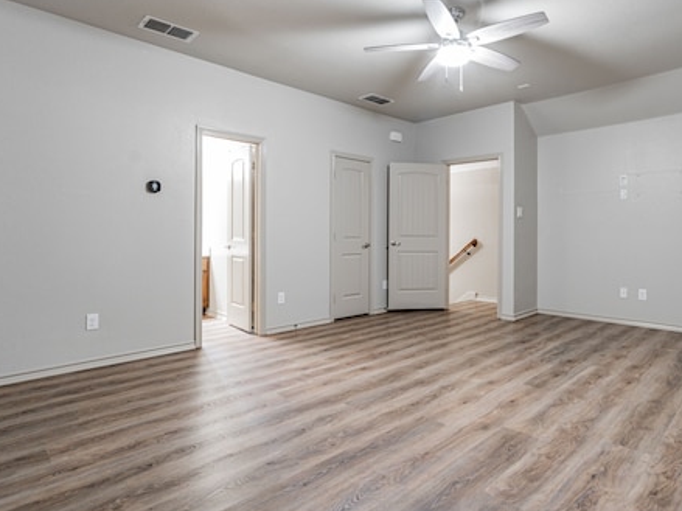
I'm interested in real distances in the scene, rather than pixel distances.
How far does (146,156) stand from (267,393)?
2.26 meters

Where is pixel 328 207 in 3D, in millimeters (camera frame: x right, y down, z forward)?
(-130, -577, 5249)

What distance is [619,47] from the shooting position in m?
3.49

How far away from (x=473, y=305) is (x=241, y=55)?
4656 millimetres

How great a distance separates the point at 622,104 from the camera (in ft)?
15.2

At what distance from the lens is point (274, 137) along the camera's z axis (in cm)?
475

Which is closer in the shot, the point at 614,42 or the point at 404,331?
the point at 614,42

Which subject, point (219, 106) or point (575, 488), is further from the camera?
point (219, 106)

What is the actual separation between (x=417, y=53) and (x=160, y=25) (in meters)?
2.08

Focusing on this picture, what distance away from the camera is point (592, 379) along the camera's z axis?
3.18 meters

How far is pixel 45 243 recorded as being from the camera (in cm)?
343

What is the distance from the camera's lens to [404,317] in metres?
5.62

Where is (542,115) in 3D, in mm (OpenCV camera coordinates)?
(2527, -1746, 5262)

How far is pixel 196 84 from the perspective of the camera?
13.5 feet

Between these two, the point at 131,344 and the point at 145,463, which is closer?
the point at 145,463

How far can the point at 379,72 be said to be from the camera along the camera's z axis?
14.0 ft

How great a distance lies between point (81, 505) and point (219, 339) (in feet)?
8.99

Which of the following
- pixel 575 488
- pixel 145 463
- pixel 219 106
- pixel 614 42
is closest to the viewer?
pixel 575 488

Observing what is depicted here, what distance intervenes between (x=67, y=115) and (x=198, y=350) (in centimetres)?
220

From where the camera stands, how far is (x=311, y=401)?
292cm

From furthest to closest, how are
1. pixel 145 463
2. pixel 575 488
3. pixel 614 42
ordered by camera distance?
1. pixel 614 42
2. pixel 145 463
3. pixel 575 488

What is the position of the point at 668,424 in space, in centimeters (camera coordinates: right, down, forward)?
(187, 96, 243)

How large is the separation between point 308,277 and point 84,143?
249cm
